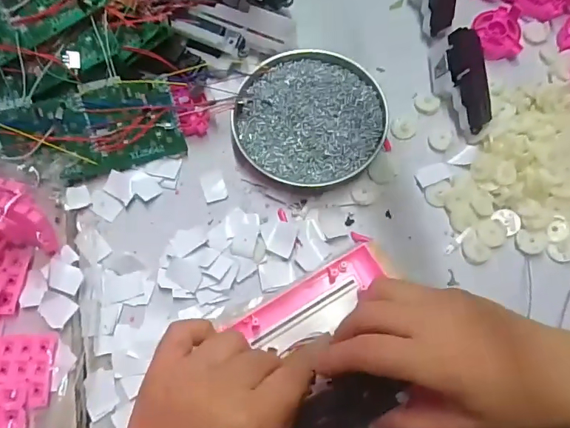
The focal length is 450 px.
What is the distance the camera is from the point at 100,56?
1.243 feet

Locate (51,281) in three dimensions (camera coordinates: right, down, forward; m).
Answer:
(-0.185, 0.054, 0.358)

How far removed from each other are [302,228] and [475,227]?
14.9 cm

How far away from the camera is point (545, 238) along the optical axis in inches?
14.63

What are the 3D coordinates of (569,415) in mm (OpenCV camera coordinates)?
(149, 106, 232)

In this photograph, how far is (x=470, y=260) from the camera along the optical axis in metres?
0.373

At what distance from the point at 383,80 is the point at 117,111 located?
9.81 inches

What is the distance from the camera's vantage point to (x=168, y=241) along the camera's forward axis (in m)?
0.385

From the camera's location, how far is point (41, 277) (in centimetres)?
36.1

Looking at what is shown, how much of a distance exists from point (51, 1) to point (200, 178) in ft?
0.596

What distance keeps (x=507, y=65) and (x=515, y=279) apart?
22.2 cm

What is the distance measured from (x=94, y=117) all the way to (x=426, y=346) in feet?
1.046

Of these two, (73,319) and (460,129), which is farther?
(460,129)

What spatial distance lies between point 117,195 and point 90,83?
3.79 inches

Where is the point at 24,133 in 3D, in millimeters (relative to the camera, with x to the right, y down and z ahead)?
(-214, -66, 372)

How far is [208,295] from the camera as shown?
36.8 cm

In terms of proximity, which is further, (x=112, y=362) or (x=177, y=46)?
(x=177, y=46)

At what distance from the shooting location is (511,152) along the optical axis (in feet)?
1.280

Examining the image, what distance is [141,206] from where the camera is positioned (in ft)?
1.300

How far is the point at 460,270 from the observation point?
1.220ft

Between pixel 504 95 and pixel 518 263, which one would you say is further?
pixel 504 95
